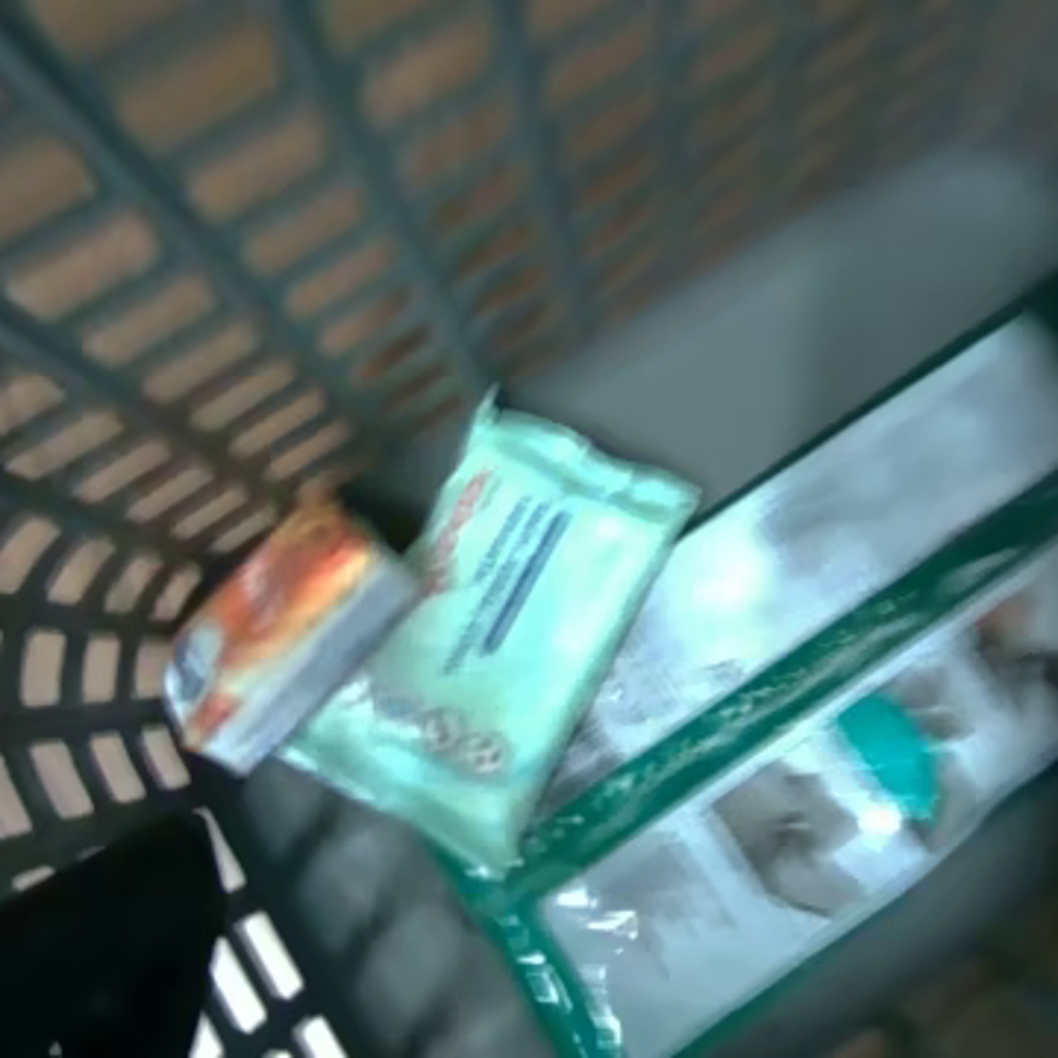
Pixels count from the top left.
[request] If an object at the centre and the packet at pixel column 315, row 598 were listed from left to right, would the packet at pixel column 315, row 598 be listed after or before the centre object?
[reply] before
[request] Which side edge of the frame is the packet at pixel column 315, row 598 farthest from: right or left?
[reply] right
